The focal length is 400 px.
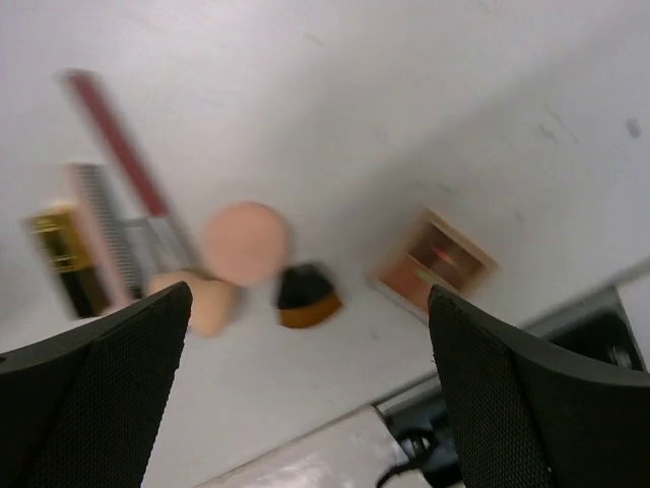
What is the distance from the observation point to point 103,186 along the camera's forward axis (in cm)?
25.1

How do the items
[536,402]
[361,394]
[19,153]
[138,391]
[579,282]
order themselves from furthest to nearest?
[361,394]
[579,282]
[19,153]
[138,391]
[536,402]

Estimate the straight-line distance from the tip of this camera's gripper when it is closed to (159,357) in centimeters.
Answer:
5.5

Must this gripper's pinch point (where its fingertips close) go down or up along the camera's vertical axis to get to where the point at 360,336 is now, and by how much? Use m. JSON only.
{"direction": "down", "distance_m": 0.048}

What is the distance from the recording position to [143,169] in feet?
0.81

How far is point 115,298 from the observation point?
0.889 feet

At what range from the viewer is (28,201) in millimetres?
254

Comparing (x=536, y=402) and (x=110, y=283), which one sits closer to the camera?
(x=536, y=402)

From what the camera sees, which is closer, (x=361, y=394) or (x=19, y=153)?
(x=19, y=153)

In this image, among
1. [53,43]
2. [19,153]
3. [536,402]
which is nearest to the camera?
[536,402]

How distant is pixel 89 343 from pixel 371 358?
0.24 metres

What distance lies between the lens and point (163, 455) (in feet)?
1.12

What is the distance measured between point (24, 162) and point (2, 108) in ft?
0.10

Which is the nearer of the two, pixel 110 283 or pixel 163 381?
pixel 163 381

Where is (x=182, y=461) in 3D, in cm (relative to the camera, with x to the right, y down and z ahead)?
(-12.5, 18.5, 34.5)

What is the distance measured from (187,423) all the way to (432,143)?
28.9cm

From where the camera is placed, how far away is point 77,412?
8.2 cm

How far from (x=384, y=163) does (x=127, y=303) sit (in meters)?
0.20

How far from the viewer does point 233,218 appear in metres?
0.26

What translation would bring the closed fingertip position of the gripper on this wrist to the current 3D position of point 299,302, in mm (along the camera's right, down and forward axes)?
(-11, 18, 111)

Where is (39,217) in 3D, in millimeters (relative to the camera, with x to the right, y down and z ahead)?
(-175, -20, 240)

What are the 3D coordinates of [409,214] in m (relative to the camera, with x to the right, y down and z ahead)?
(0.056, -0.024, 0.263)

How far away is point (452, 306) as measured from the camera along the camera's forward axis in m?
0.12

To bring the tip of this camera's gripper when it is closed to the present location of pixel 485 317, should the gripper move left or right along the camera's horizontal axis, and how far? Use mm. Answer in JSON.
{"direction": "right", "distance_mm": 51}

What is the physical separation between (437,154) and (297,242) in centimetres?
10.7

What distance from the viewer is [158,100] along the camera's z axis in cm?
23.3

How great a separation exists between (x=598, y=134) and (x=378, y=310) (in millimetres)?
182
